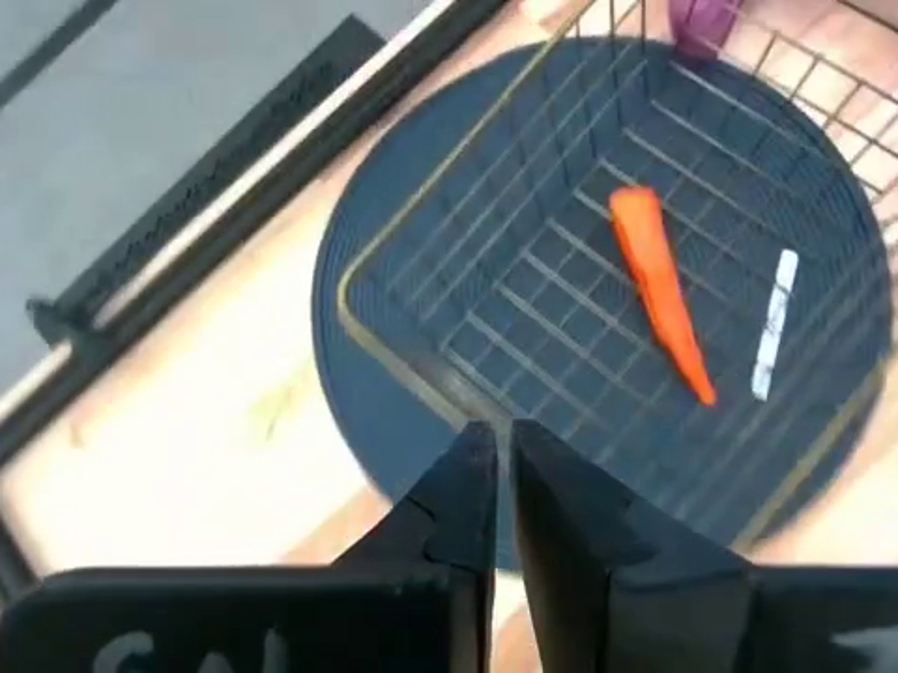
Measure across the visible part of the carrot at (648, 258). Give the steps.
Physical size ≈ 12.3 cm
Edges: (628, 188), (683, 374)
Size in pixels = sqrt((683 - 628)^2 + (374 - 188)^2) = 194 px
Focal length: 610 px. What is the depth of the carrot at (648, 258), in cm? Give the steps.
Depth = focal length * physical size / size in pixels = 610 * 12.3 / 194 = 38.7 cm
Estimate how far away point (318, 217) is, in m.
0.46
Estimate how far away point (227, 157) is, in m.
0.82
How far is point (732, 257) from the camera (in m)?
0.40
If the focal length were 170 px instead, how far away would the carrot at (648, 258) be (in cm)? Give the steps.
Depth = focal length * physical size / size in pixels = 170 * 12.3 / 194 = 10.8 cm
